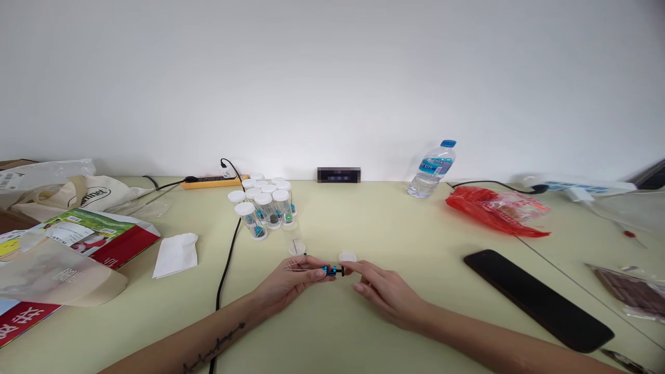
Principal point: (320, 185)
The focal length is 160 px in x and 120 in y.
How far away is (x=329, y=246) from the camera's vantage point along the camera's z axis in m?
0.366

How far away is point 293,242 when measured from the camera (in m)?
0.348

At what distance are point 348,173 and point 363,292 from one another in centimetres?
43.0

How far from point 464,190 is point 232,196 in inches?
24.95

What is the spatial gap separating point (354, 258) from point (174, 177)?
76.4 centimetres

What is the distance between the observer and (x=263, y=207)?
1.281 ft

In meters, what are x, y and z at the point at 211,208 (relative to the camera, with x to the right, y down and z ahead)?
(-0.322, 0.090, 0.484)

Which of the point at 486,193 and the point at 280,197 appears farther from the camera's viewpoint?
the point at 486,193

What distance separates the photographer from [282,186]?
37.9 centimetres

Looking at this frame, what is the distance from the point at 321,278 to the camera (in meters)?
0.258

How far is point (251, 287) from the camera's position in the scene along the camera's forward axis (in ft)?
0.950

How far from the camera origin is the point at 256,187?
1.219 ft

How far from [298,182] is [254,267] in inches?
14.72

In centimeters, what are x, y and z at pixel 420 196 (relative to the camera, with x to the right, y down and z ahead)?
(31.8, 4.9, 52.3)

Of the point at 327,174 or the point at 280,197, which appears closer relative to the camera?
the point at 280,197

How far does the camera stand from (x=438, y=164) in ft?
1.431

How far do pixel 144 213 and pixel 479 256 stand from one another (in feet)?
2.740

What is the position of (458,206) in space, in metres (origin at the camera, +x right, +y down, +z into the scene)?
(0.361, 0.075, 0.430)

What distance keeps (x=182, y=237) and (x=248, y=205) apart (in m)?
0.203

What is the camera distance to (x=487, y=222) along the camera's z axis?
1.280 feet
